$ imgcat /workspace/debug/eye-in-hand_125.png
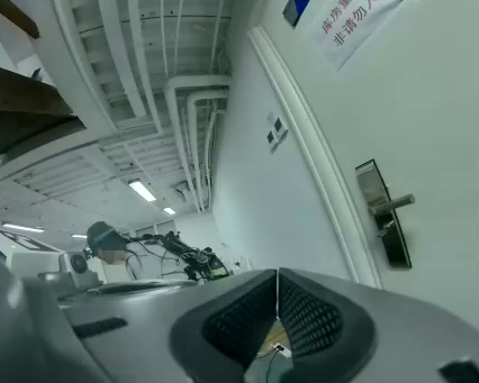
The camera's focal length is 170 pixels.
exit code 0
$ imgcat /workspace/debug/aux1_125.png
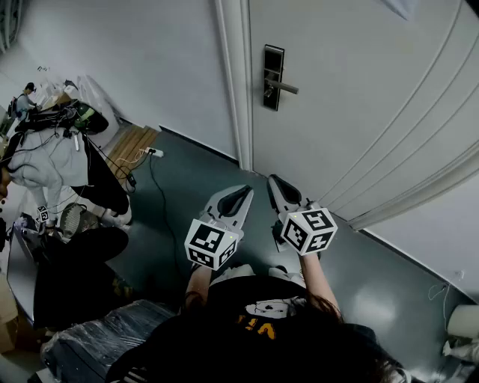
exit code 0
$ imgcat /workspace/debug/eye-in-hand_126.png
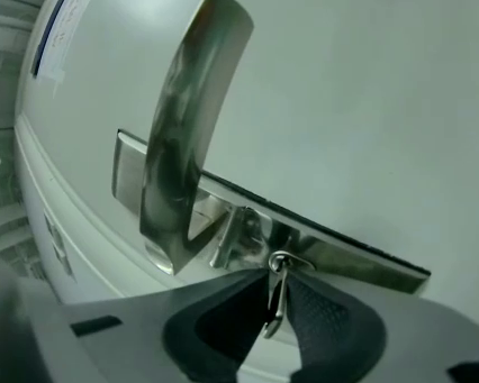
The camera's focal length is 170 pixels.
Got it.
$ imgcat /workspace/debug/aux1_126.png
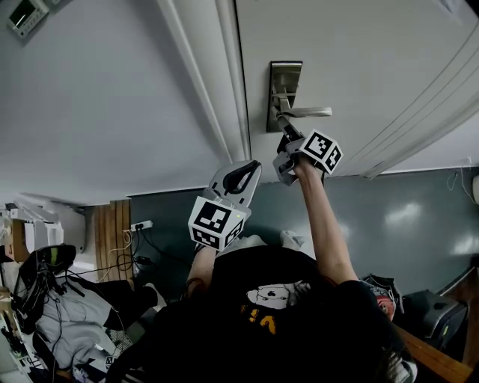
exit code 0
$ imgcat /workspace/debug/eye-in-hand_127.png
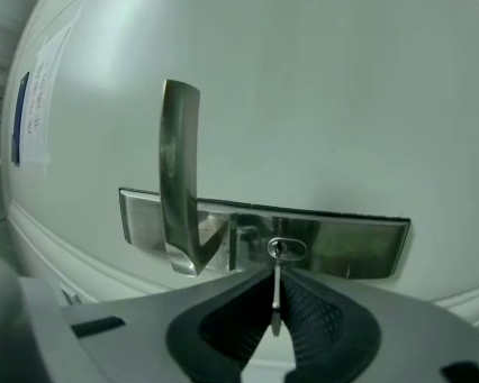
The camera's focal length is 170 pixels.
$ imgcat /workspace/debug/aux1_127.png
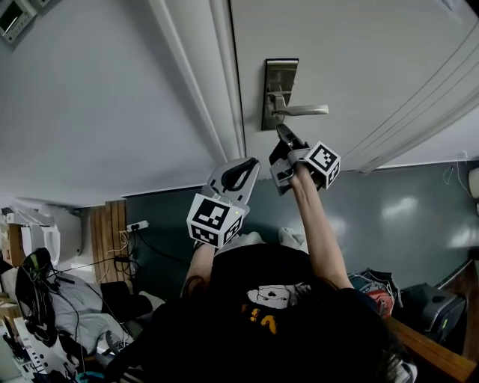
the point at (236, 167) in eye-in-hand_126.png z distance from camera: 4.7 inches.
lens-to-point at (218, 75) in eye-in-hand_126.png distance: 2.6 inches.
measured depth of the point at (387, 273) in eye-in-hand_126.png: 3.7 inches.
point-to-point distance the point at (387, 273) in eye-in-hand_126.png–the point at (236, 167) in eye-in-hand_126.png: 5.7 inches.
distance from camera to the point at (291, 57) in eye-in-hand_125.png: 20.4 inches.
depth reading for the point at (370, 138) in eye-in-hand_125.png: 13.7 inches.
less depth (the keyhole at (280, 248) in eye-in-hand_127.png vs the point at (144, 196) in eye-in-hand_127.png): The keyhole at (280, 248) in eye-in-hand_127.png.
